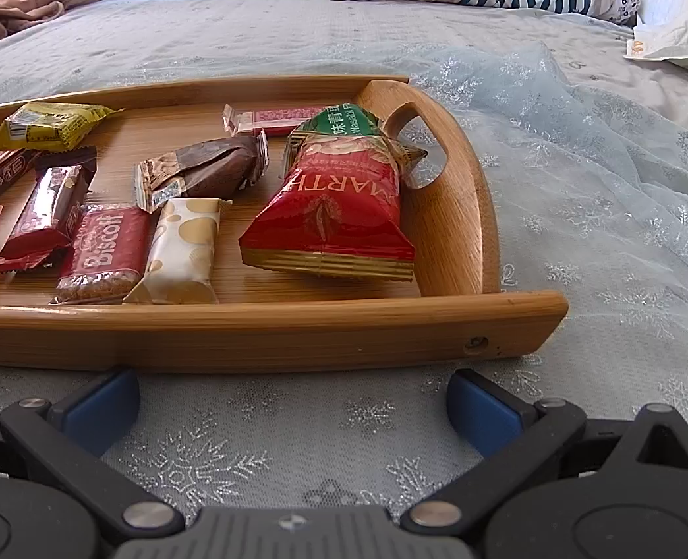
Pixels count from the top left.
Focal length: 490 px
Q1. Give a pixel on a cream dotted bar, and its distance along the optical axis in meters.
A1. (182, 251), 0.167 metres

Q2. Where in the image can you see the wooden tray?
A2. (182, 340)

Q3. Point to a large red foil bag, then give the depth in meters.
A3. (337, 211), 0.170 metres

